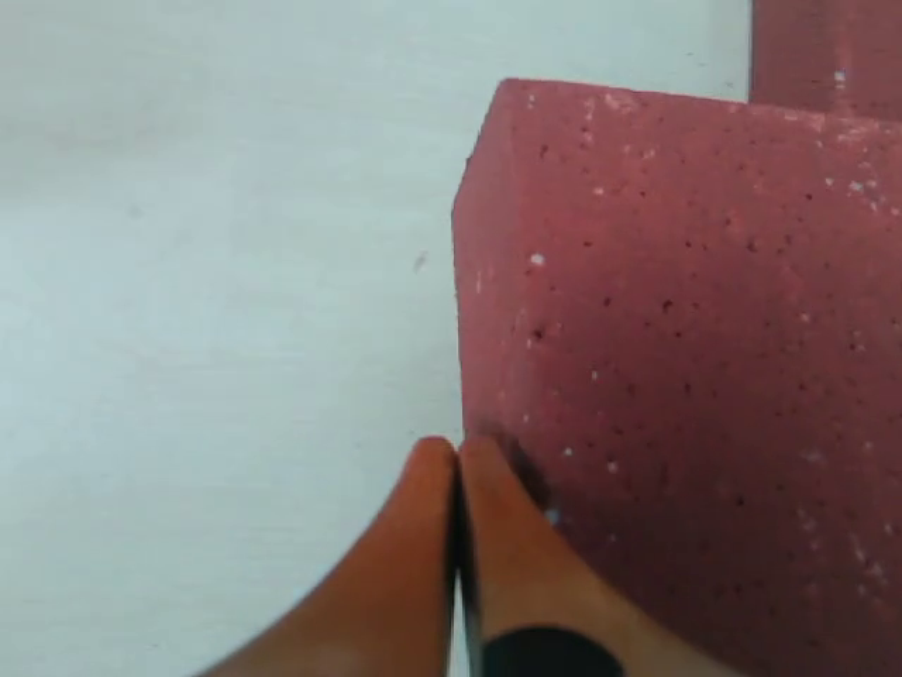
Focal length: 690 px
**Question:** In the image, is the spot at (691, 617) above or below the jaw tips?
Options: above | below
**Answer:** below

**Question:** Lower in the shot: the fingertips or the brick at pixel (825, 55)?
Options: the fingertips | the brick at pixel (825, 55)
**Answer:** the fingertips

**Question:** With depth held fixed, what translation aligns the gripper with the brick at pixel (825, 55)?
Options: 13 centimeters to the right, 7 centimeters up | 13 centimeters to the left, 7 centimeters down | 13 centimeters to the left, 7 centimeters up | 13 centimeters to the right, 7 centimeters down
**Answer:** 13 centimeters to the right, 7 centimeters up

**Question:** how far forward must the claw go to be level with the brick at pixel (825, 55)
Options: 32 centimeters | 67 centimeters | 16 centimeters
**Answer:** 16 centimeters

